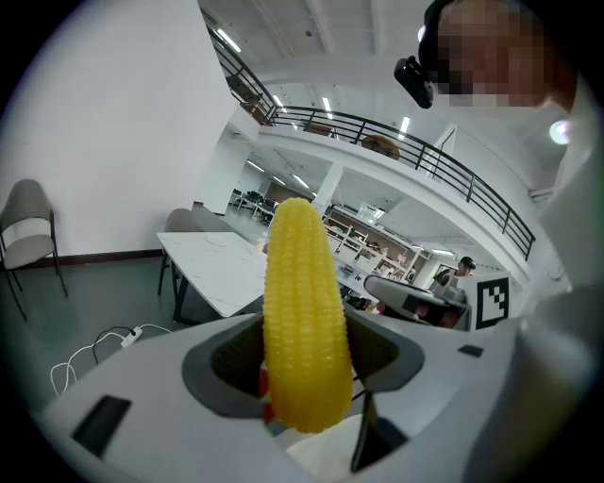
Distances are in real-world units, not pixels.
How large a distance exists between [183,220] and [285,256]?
1408mm

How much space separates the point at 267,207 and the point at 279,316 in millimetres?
6356

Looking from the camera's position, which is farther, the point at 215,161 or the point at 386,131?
the point at 215,161

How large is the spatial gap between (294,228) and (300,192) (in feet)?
21.189

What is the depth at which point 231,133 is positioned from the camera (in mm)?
3643

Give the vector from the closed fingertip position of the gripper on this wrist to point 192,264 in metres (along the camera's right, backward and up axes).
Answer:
(-0.562, -0.496, -0.064)

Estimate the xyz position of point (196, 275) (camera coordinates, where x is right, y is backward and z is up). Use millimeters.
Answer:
(-486, -559, -160)

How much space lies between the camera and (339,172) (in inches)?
101.32

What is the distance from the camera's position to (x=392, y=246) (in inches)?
220.33

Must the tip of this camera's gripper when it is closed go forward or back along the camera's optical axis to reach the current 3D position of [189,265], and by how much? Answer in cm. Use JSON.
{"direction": "forward", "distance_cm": 47.9}

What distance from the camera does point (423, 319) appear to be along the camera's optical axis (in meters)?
0.120

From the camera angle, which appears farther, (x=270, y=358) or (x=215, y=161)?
(x=215, y=161)

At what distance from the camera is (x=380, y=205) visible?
13.567ft

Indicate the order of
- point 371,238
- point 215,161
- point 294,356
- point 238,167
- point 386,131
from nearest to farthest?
1. point 294,356
2. point 386,131
3. point 215,161
4. point 238,167
5. point 371,238

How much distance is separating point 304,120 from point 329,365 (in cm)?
421.5

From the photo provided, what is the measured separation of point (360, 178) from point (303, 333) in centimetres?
382.0

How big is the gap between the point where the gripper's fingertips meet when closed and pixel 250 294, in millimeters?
629

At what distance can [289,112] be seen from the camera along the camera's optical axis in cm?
310.6

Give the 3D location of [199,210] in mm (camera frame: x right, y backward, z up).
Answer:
(-3125, -3736, 927)

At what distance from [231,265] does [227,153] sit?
15.948ft

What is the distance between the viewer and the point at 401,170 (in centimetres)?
202.3

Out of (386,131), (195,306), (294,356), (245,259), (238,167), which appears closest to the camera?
(294,356)

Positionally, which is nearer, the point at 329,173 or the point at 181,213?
the point at 181,213

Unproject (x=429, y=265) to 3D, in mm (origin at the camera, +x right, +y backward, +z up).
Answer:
(5938, -5287, -1137)

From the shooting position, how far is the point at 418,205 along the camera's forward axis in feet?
7.683

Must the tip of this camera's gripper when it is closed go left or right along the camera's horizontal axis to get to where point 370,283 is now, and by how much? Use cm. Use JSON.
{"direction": "right", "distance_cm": 8.4}

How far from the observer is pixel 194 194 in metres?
1.478
